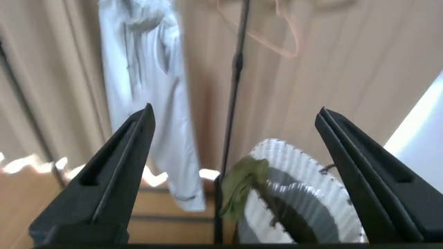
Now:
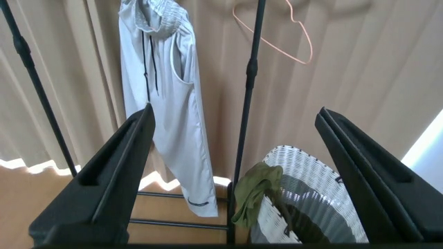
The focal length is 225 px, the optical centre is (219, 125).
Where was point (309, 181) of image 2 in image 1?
[295, 173]
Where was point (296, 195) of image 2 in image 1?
[282, 187]
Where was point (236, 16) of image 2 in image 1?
[221, 9]
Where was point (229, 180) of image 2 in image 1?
[217, 172]
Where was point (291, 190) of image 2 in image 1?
[276, 182]
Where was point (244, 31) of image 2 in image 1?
[229, 25]
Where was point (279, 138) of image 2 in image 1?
[266, 131]
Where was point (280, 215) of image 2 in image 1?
[266, 207]
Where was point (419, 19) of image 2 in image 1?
[399, 15]
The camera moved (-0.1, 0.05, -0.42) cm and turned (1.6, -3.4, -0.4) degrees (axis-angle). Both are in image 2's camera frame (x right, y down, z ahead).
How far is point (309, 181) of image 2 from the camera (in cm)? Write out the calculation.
Match in image 1: (295, 173)
Lens distortion: small
Without the rotation = (295, 173) rotated by (-1.6, 3.4, 0.4) degrees = (310, 181)
Shift in x = 310 − 309 = 1 px, too small to triangulate
Depth ≈ 87.4 cm
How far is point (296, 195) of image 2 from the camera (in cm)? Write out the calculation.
Match in image 1: (282, 187)
Lens distortion: small
Without the rotation = (282, 187) rotated by (-1.6, 3.4, 0.4) degrees = (297, 196)
Shift in x = 297 − 296 = 1 px, too small to triangulate
Depth ≈ 93.1 cm
